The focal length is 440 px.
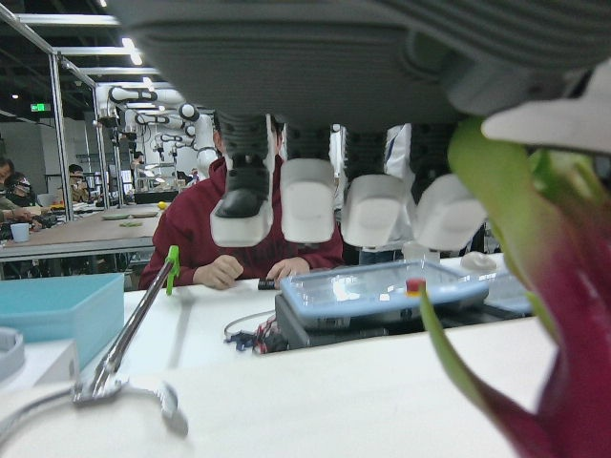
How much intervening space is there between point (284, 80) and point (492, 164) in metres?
0.046

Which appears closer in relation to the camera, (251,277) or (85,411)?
(85,411)

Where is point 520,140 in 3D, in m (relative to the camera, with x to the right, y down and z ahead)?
(0.040, -0.016, 0.082)

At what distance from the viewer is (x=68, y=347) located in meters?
0.622

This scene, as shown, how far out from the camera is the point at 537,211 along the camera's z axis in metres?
0.089

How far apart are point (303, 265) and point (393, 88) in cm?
111.7

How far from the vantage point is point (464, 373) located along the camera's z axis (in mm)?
111

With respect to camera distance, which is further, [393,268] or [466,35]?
[393,268]

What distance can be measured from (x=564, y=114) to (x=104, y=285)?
2.987 feet

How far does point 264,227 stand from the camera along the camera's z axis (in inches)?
5.53

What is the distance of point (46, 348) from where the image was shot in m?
0.612

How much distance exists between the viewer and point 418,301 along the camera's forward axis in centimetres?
62.8

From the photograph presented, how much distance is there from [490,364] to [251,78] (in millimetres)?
451

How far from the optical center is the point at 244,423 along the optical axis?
372 mm

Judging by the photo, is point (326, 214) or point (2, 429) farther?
point (2, 429)

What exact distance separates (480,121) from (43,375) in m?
0.604

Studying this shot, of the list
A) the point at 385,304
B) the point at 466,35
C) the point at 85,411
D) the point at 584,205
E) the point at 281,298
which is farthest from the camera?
the point at 281,298

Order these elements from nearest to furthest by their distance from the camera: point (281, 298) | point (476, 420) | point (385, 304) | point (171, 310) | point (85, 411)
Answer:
point (476, 420)
point (85, 411)
point (385, 304)
point (281, 298)
point (171, 310)

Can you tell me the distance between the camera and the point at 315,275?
79.9 cm

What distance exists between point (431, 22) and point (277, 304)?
73.3 cm

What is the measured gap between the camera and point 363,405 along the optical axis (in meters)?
0.387

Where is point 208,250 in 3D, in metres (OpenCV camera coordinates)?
(-0.279, 0.066, 1.250)

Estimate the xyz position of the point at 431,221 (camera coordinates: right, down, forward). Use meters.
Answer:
(0.034, -0.001, 0.122)
